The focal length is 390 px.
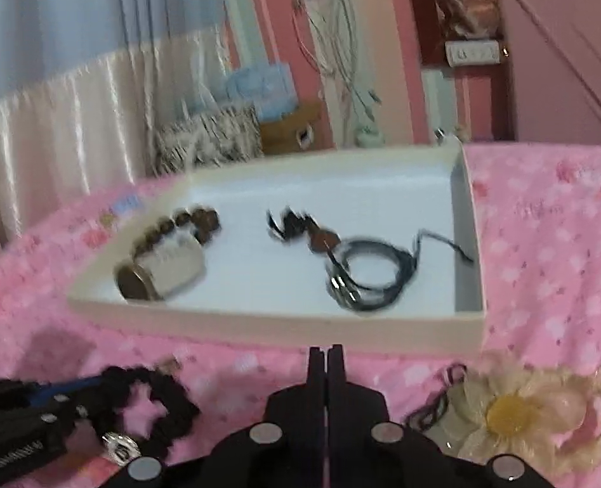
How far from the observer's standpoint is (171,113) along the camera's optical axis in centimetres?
89.6

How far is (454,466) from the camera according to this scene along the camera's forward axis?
0.218 ft

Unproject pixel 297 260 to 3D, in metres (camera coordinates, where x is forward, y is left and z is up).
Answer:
(0.319, 0.002, -0.013)

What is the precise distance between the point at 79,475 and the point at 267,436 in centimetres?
18.9

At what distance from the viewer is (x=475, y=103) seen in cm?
96.8

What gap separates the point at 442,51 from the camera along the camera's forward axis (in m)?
0.92

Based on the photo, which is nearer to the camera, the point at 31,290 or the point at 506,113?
the point at 31,290

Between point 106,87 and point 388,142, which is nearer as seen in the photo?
point 106,87

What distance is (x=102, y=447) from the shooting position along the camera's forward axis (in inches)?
7.58

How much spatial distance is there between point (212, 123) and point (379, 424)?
809 millimetres

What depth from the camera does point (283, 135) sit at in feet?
3.04

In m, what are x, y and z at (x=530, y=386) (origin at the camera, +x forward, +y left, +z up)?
(0.142, -0.100, -0.062)

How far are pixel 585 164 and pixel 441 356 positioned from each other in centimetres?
29.7

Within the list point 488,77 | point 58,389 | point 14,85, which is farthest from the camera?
point 488,77

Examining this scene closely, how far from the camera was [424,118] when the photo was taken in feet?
3.42

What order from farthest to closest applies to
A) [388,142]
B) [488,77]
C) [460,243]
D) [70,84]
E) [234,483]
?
[388,142], [488,77], [70,84], [460,243], [234,483]

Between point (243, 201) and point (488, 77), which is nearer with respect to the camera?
point (243, 201)

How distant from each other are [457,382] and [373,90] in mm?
1006

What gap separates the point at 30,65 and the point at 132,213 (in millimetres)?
378

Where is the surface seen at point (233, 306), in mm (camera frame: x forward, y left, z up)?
(289, 50, -47)

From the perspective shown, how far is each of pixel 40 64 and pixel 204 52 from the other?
630 mm

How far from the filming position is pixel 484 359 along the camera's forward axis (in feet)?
0.63

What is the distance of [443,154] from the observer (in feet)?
1.23
